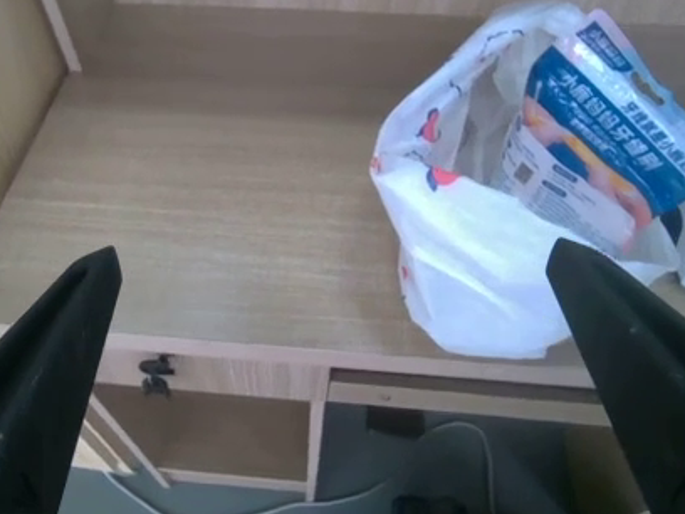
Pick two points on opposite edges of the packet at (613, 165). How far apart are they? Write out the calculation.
Real span: about 13.7 cm
Edge pixels: (528, 78), (661, 214)
Span in the image = sqrt((661 - 528)^2 + (214 - 78)^2) = 190 px
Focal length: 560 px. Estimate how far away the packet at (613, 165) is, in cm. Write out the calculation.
Distance = focal length * real span / span in the image = 560 * 13.7 / 190 = 40.4 cm
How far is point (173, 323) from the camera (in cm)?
44.8
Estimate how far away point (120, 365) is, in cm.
52.2
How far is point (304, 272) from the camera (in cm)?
47.4
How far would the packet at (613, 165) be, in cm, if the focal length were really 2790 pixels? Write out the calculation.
Distance = focal length * real span / span in the image = 2790 * 13.7 / 190 = 201.2 cm
